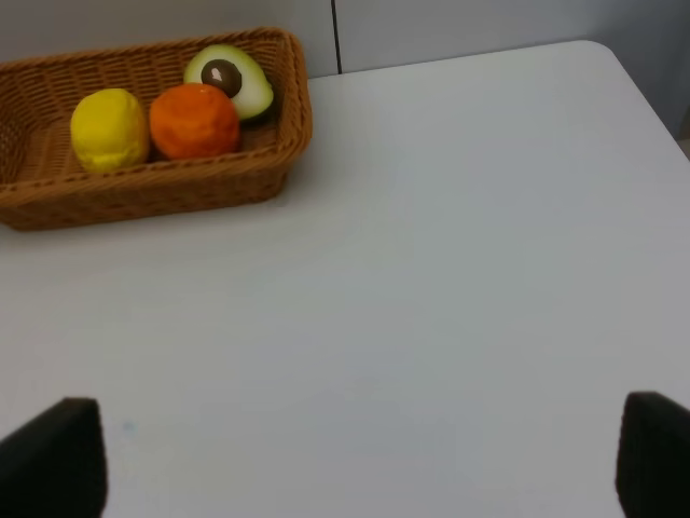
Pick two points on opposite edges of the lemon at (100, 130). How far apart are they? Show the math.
True span ≈ 5.9 cm
Opposite edges: (71, 136), (146, 123)
Span in pixels = √((146 - 71)² + (136 - 123)²) = 76 px
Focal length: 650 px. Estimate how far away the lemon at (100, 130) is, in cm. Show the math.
Distance = focal length · true span / span in pixels = 650 · 5.9 / 76 = 50.5 cm
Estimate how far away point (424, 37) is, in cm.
64.6
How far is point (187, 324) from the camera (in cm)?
47.3
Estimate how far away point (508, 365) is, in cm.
42.5
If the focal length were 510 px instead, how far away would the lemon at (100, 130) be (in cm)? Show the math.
Distance = focal length · true span / span in pixels = 510 · 5.9 / 76 = 39.6 cm
